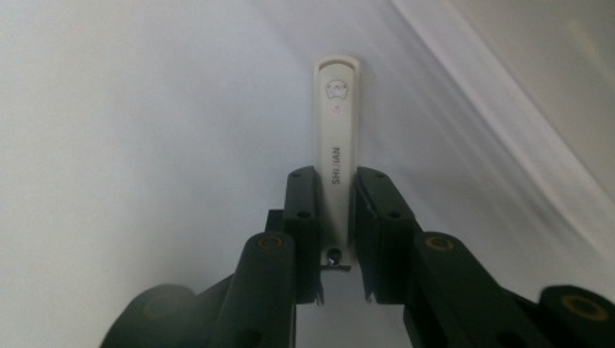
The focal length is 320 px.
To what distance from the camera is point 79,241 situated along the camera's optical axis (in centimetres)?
12.8

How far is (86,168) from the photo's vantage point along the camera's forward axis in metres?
0.13

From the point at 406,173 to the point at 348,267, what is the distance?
0.127 ft

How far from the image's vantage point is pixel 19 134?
0.13m

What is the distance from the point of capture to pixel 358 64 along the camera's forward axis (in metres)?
0.11

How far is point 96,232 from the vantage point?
12.7cm

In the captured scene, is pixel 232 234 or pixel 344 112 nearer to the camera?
pixel 344 112

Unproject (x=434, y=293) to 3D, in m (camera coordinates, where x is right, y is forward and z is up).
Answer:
(0.023, 0.057, -0.022)

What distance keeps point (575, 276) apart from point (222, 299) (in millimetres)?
112

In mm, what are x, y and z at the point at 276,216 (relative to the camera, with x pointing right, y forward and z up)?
(-8, 85, -12)

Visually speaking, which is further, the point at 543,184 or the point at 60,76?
the point at 60,76

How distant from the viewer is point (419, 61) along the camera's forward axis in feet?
0.35

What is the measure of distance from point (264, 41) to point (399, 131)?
5.8 cm

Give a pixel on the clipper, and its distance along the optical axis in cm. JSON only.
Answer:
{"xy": [335, 158], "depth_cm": 8.7}

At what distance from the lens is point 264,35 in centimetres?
11.4

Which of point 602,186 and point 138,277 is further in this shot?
point 138,277

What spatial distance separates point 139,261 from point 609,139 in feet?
0.56

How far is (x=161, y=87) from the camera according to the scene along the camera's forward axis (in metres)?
0.12
